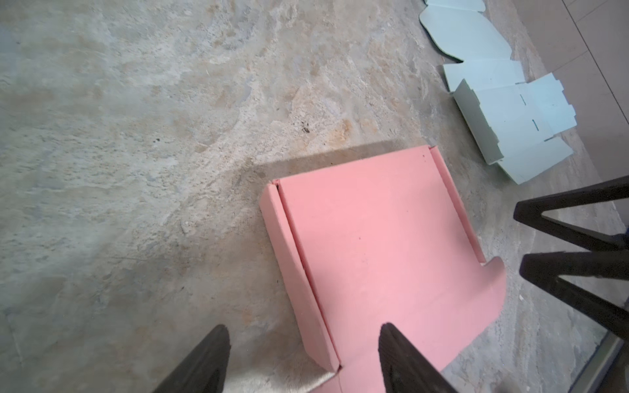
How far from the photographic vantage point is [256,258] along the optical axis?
6.12 inches

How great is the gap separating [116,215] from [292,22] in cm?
22.6

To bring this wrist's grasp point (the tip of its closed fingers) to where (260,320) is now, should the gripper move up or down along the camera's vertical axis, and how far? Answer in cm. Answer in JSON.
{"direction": "down", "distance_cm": 1.9}

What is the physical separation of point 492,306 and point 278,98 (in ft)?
0.79

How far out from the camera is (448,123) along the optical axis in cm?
28.1

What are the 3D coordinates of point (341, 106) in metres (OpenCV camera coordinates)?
(0.037, -0.095, 0.220)

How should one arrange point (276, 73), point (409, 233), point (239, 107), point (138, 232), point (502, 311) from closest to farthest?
point (138, 232)
point (409, 233)
point (239, 107)
point (276, 73)
point (502, 311)

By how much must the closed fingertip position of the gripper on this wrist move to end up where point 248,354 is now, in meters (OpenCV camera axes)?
(-0.034, 0.035, 0.046)

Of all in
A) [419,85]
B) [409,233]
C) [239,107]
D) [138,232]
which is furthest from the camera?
[419,85]

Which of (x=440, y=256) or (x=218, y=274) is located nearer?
(x=218, y=274)

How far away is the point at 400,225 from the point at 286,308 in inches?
3.83

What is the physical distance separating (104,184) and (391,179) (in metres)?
0.19

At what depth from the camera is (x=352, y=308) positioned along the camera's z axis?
0.13 meters

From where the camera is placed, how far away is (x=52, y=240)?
0.12 m

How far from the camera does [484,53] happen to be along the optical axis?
1.169ft

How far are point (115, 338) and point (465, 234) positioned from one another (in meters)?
0.25

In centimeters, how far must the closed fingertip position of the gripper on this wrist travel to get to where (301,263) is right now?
3.8

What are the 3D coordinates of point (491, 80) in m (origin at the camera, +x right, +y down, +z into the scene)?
(0.294, -0.188, 0.345)

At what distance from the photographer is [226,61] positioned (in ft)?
0.60

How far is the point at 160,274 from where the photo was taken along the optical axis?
133 mm

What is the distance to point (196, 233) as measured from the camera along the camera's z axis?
0.14m

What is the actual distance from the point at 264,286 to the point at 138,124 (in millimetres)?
133

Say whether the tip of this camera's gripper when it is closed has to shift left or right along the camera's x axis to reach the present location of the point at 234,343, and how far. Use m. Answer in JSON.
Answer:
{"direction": "left", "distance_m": 0.043}

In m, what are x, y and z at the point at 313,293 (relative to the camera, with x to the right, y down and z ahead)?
(0.005, 0.044, 0.121)

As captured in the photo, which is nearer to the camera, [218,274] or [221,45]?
[218,274]

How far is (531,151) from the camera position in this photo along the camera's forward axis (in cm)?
34.0

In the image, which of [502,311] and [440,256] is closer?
[440,256]
